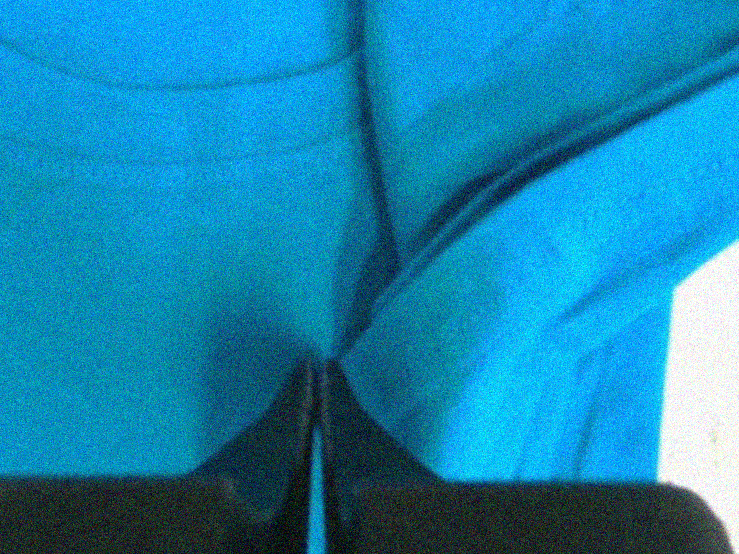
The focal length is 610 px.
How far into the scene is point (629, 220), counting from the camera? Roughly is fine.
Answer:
Roughly 120 mm.
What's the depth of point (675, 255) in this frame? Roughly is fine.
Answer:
It's about 126 mm away.
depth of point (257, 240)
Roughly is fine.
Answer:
Approximately 143 mm.
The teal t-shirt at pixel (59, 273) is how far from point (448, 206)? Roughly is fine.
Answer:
About 87 mm apart.
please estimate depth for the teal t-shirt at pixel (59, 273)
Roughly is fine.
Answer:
I'd estimate 131 mm.
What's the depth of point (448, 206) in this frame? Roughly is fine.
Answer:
Approximately 133 mm.
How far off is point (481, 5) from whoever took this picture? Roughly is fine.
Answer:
128 mm, roughly.
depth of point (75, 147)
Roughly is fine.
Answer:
I'd estimate 129 mm.
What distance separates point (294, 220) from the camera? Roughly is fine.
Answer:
Around 145 mm.
